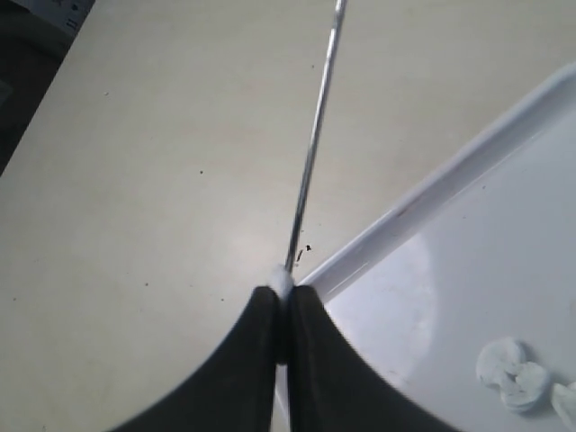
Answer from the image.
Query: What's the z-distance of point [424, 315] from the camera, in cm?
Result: The estimated depth of point [424, 315] from the camera is 23.4cm.
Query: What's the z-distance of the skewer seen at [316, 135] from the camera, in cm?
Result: The estimated depth of the skewer seen at [316, 135] from the camera is 32.7cm.
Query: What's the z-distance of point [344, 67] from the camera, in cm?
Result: The estimated depth of point [344, 67] from the camera is 33.7cm.
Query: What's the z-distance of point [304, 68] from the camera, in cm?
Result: The estimated depth of point [304, 68] from the camera is 36.3cm.
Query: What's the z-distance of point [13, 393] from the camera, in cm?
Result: The estimated depth of point [13, 393] from the camera is 42.9cm.
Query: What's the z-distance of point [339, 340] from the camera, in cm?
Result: The estimated depth of point [339, 340] from the camera is 8.8cm.
